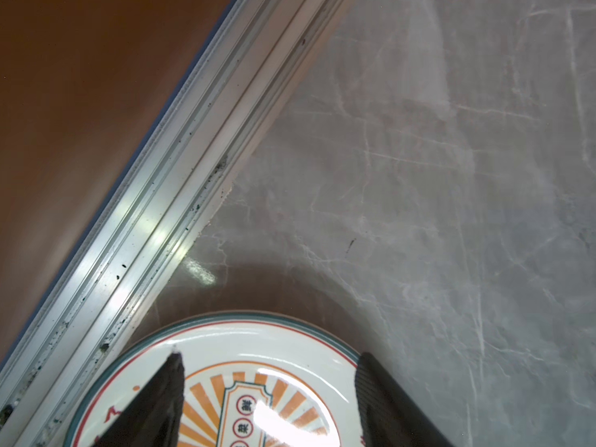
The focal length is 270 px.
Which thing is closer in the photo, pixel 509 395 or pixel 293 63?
pixel 293 63

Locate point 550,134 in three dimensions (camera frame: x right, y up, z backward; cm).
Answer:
(14.9, 5.0, -17.4)

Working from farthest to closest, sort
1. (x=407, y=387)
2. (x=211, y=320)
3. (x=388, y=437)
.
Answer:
(x=407, y=387) > (x=211, y=320) > (x=388, y=437)

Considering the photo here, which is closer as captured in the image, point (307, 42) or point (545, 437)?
point (307, 42)

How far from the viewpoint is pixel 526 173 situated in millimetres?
176

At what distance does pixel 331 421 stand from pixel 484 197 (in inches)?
6.16

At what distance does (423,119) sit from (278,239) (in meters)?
0.107

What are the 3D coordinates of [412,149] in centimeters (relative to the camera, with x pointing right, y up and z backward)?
(6.6, 4.1, -16.5)

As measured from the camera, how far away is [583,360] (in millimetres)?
197

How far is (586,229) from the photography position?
185 millimetres

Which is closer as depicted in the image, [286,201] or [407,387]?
[286,201]

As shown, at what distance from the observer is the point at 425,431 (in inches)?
2.71

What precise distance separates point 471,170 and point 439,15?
8.4 cm

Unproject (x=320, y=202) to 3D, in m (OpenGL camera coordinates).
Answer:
(0.012, 0.012, -0.162)

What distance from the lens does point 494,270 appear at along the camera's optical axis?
7.12 inches

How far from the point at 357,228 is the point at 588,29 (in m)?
0.170

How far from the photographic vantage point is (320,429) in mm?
171

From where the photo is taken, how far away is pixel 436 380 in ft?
0.608

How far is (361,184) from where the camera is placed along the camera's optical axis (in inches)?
6.43

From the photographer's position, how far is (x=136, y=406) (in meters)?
0.067

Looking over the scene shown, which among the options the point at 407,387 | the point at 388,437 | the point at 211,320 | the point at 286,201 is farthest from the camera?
the point at 407,387

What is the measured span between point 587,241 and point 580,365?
77 millimetres

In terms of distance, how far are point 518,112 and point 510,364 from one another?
0.148 m
